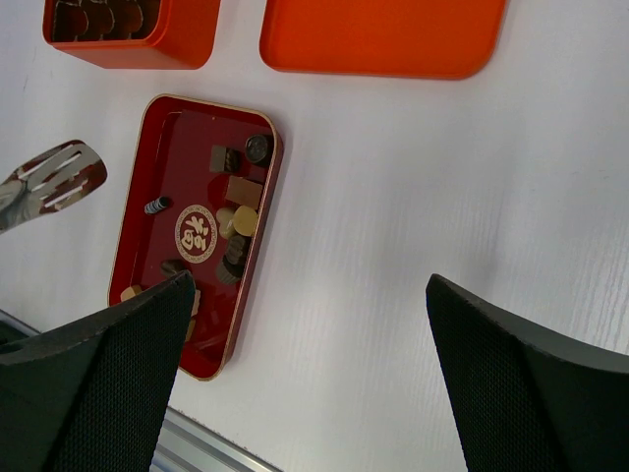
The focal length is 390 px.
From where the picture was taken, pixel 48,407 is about 6.9 cm away.
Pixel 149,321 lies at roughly 11.0 cm from the camera.
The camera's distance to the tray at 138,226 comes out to 39.9 cm.
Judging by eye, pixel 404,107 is 27.3 cm from the camera.
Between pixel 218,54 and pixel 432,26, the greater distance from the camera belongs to pixel 218,54.
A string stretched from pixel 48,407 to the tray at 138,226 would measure 35.9 cm.
